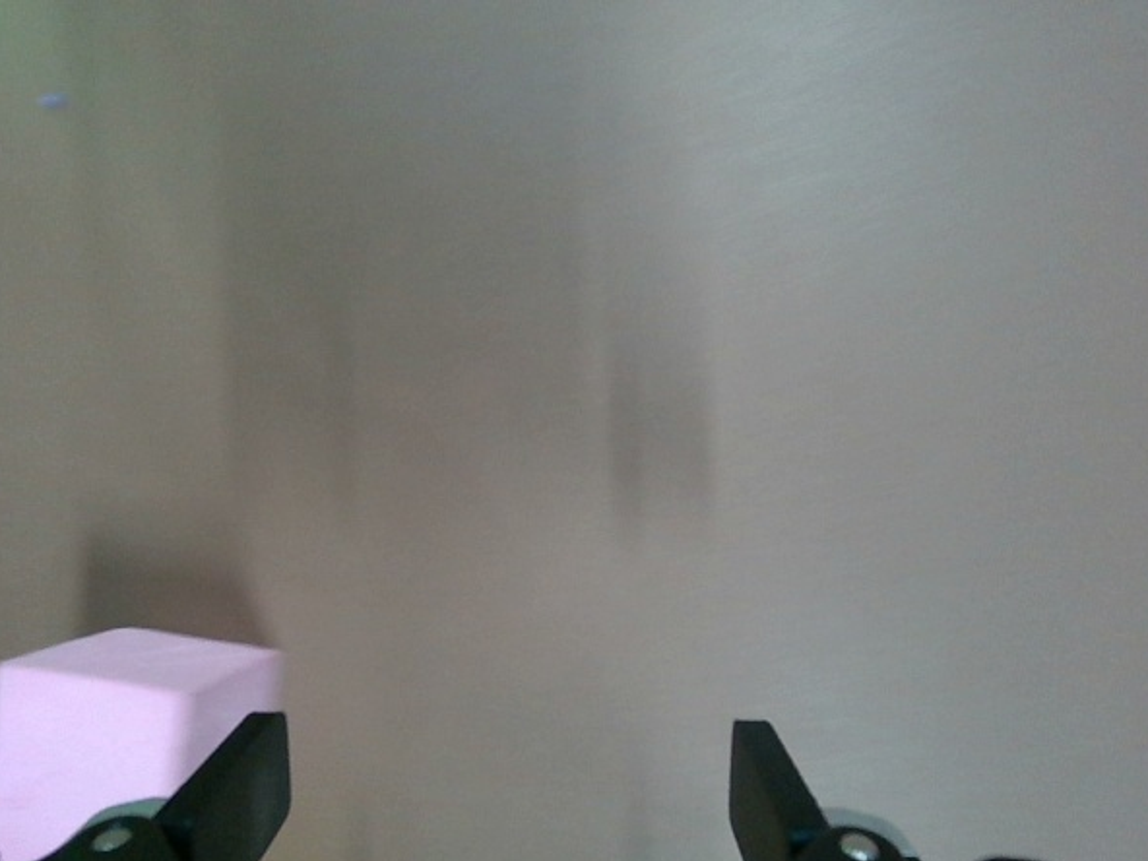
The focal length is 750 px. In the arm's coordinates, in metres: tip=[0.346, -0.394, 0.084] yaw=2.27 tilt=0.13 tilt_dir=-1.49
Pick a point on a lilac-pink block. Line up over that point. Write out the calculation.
Lilac-pink block: at (97, 722)
Spot straight below the gripper: (559, 652)
Gap right in the picture ≈ -0.130 m
Gap up in the picture ≈ -0.008 m
Picture right, in the arm's axes = (cos(yaw), sin(yaw)) = (cos(2.27), sin(2.27)) = (-0.644, 0.765)
Picture up, in the arm's axes = (-sin(yaw), cos(yaw)) = (-0.765, -0.644)
Move = gap right × picture right + gap up × picture up = -0.130 × (-0.644, 0.765) + (-0.008) × (-0.765, -0.644) = (0.090, -0.094) m
Target = tip + move = (0.346, -0.394) + (0.090, -0.094) = (0.436, -0.488) m
Distance to move = √(0.090² + (-0.094)²) = 0.130 m
Lined up to begin with (within 0.02 m)? 0.130 ≥ 0.02, so no
